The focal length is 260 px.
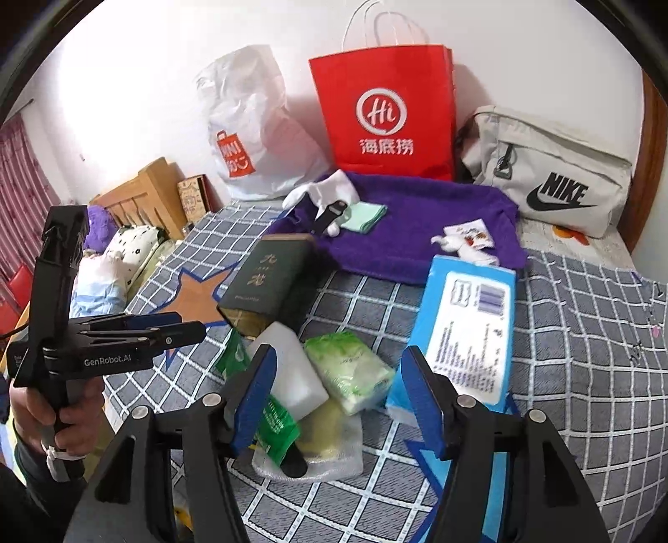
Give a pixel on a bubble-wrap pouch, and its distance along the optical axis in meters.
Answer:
(329, 450), 0.172 meters

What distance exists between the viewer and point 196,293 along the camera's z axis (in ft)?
1.178

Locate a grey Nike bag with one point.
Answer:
(550, 171)

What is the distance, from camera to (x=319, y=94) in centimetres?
36.4

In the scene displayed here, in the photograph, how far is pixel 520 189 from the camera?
0.321 meters

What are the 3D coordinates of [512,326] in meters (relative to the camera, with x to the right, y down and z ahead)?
(0.145, 0.035, 0.178)

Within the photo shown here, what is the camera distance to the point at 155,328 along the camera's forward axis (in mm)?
151

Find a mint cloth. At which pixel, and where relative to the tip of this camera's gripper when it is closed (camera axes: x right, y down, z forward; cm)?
[363,215], offset (3.7, -14.5, 26.6)

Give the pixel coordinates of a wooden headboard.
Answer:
(141, 196)

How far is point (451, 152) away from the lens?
36.0 centimetres

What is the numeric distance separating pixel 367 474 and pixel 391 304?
0.182 m

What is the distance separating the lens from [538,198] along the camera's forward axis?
307mm

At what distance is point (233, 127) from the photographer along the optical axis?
37.0cm

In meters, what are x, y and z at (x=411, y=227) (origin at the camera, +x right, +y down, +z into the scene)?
(0.108, -0.084, 0.367)

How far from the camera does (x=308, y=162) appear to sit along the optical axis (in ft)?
1.512

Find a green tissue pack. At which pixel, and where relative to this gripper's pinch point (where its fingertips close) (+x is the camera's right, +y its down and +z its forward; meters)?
(350,371), offset (0.008, 0.033, 0.068)

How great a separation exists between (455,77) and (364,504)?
634 millimetres

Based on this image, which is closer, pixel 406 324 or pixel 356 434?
pixel 356 434

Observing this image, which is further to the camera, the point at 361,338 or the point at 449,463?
the point at 361,338

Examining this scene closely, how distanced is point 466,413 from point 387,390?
13.9 centimetres

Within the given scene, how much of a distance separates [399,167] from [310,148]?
0.584 feet

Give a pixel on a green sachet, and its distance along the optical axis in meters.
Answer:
[275, 430], 0.159 meters

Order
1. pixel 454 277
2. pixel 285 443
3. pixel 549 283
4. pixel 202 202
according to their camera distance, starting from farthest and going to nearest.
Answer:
pixel 202 202 → pixel 549 283 → pixel 454 277 → pixel 285 443
